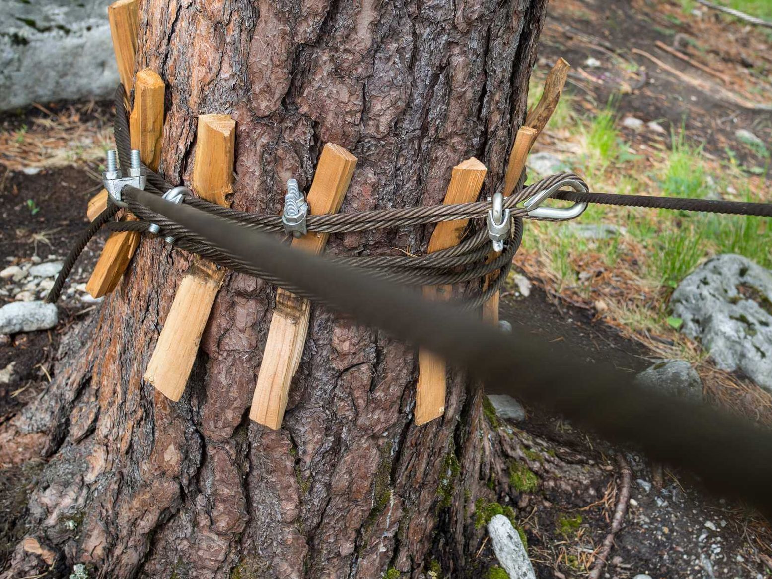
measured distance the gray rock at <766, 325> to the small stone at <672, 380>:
0.37 meters
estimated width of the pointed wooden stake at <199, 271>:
0.04 meters
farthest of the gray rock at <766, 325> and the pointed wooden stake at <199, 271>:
The gray rock
